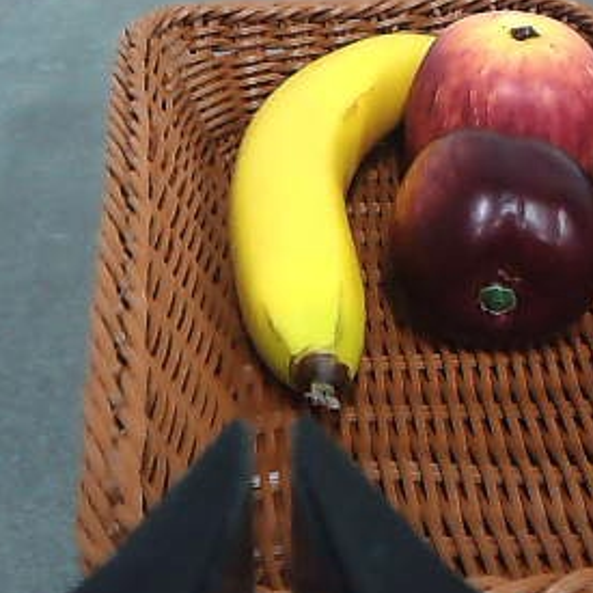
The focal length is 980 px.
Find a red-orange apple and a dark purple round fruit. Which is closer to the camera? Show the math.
Red-orange apple: at (512, 72), depth ≈ 32.3 cm
Dark purple round fruit: at (499, 227), depth ≈ 27.5 cm
Comparison: 27.5 < 32.3
Closer to the camera: dark purple round fruit
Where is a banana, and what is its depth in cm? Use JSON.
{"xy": [326, 115], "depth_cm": 34.4}
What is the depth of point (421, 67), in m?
0.354
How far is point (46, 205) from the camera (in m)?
0.392
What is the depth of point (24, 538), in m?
0.257
